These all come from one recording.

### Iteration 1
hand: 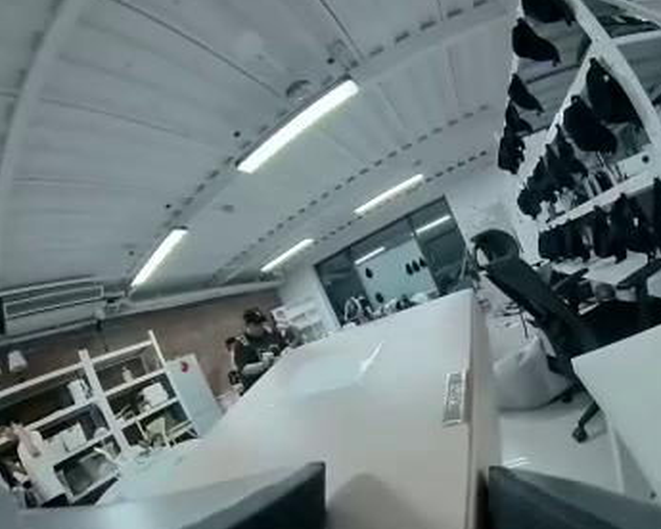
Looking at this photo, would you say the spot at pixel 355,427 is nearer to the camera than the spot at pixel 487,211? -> yes

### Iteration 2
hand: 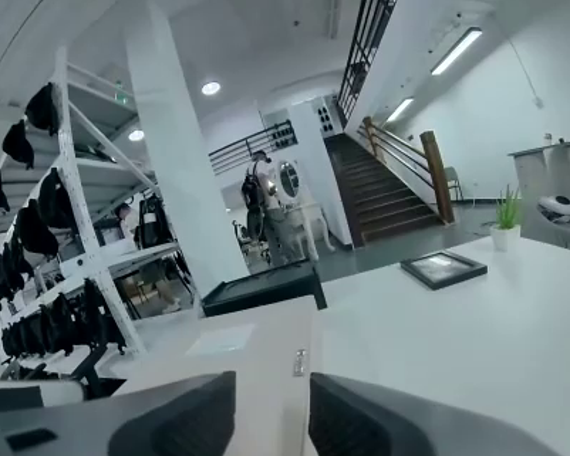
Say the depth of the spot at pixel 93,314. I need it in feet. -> From where the picture was taken, the spot at pixel 93,314 is about 1.8 feet away.
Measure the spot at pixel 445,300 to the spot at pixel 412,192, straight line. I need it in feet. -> The real-world distance between the spot at pixel 445,300 and the spot at pixel 412,192 is approximately 12.5 feet.
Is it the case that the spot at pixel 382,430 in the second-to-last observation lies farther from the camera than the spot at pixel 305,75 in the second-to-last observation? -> no
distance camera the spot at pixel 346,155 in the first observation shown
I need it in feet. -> The picture puts the spot at pixel 346,155 in the first observation shown at a depth of 12.8 feet.
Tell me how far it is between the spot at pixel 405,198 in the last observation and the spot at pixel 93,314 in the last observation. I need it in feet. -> The distance from the spot at pixel 405,198 in the last observation to the spot at pixel 93,314 in the last observation is 13.1 feet.
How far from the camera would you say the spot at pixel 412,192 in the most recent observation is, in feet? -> From where the picture was taken, the spot at pixel 412,192 in the most recent observation is about 11.4 feet away.
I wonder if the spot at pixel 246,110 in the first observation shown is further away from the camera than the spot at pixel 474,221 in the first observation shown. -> no
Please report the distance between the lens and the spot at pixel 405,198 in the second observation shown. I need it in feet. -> Seen from the camera, the spot at pixel 405,198 in the second observation shown lies at a depth of 11.2 feet.
